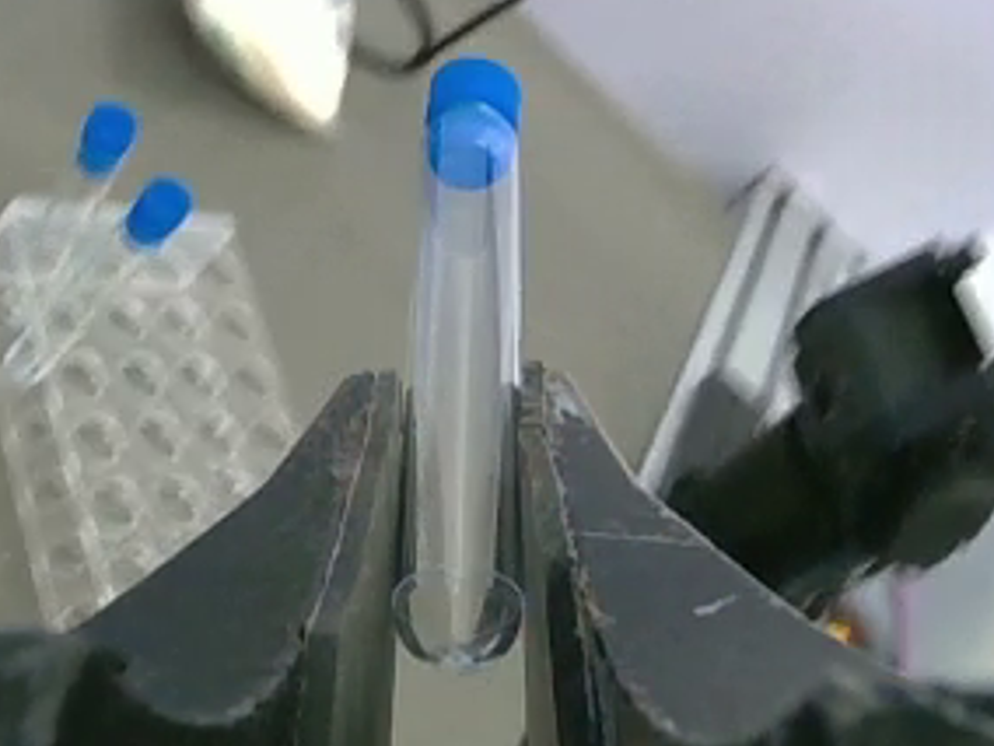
For the blue-capped tube at (456, 604) and the blue cap at (106, 131), whose distance to the camera is larger?
Answer:
the blue cap
To grasp the blue-capped tube at (456, 604), what opening width is needed?
Answer:
1.2 cm
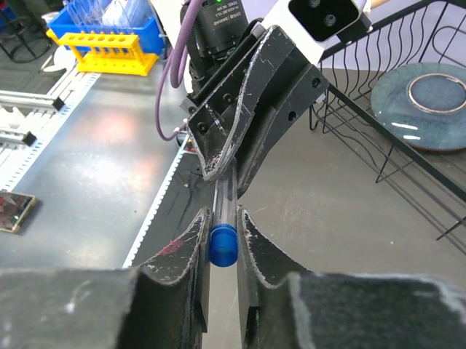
For the blue-capped tube at (223, 236) and the rack at (426, 32), whose distance to the camera is larger?
Answer:
the rack
